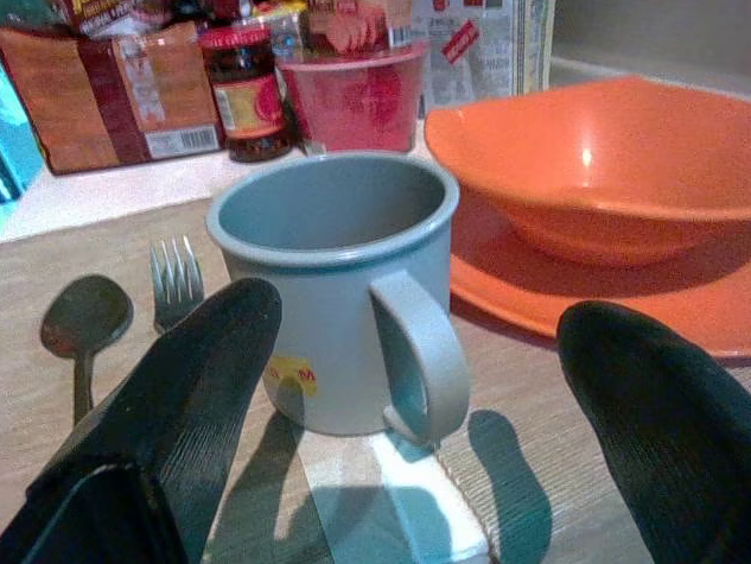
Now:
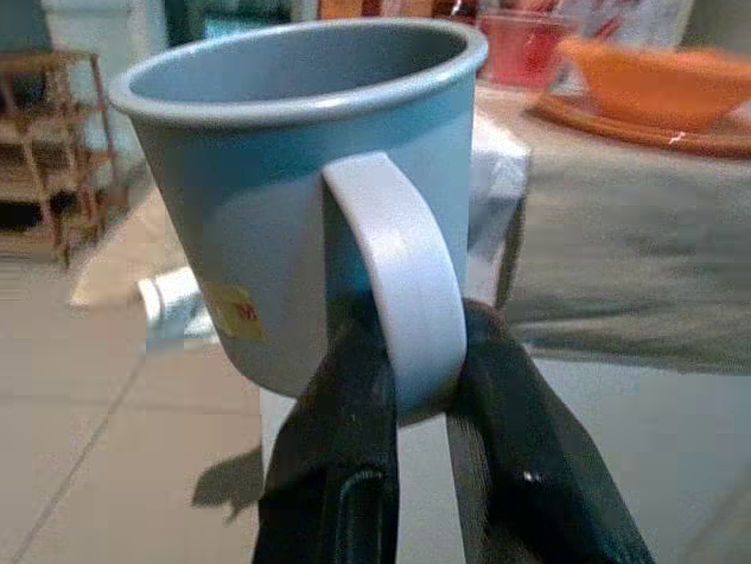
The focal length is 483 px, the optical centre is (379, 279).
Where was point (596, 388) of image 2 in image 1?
out of view
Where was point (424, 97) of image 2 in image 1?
moved
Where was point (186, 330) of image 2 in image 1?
out of view
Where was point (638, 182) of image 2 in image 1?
hidden
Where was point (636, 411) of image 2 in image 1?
out of view
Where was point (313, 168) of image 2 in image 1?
moved
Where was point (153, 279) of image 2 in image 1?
out of view
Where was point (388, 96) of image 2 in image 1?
moved
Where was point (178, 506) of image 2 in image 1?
out of view
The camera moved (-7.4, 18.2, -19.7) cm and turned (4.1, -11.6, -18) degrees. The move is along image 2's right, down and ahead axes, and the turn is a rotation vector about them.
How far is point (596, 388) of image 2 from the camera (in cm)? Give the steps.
Match in image 1: out of view, so can't triangulate
Depth by eye ≈ 47.5 cm
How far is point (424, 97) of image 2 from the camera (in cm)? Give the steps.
Match in image 1: it moved, so can't triangulate
Depth by eye ≈ 9.1 cm
